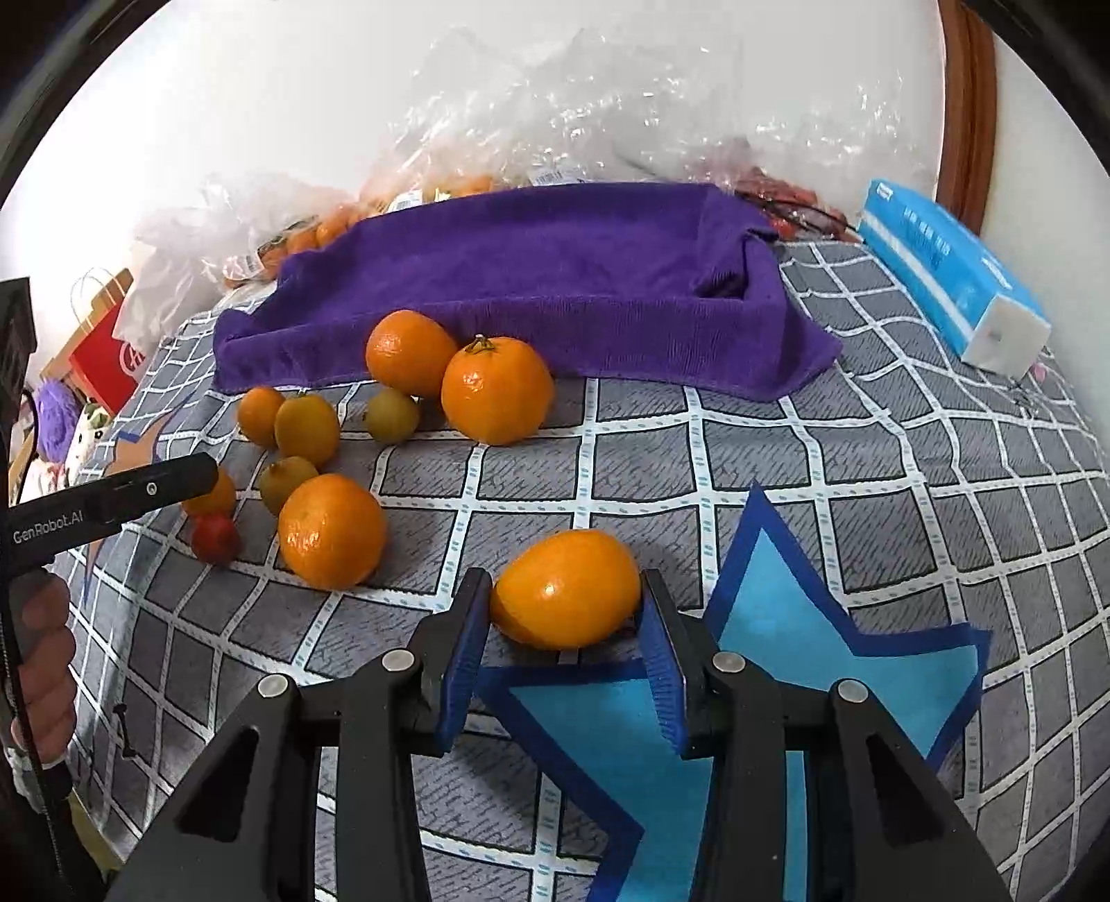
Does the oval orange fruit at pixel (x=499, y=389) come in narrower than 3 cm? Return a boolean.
false

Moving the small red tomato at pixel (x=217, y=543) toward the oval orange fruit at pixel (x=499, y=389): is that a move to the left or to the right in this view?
right

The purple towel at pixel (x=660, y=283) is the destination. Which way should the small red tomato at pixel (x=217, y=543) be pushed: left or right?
right

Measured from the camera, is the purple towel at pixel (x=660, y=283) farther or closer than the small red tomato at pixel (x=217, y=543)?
farther

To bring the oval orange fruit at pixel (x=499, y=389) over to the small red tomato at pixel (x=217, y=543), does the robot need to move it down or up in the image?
down

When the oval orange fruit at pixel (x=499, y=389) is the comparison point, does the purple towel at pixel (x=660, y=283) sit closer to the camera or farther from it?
farther

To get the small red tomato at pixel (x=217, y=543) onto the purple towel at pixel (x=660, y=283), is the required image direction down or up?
up

